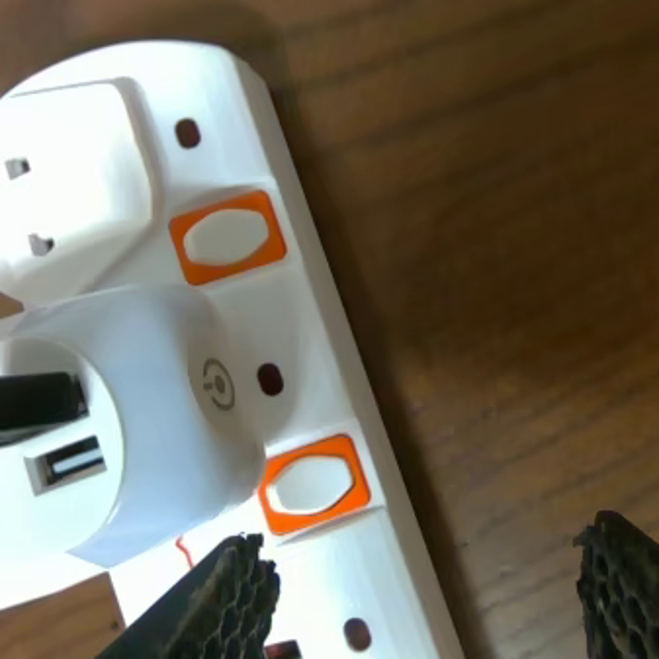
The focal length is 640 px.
Input: I want to know the distance between the gripper fingertips and the white adapter at column 130, row 192. [mm] Answer in JSON.
Output: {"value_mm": 95}
